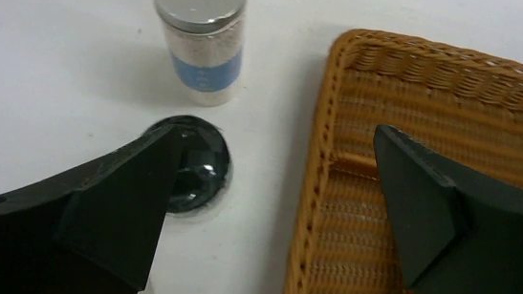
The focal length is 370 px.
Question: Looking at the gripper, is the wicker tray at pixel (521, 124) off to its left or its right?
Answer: Right

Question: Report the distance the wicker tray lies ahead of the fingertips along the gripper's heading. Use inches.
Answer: 5.5 in

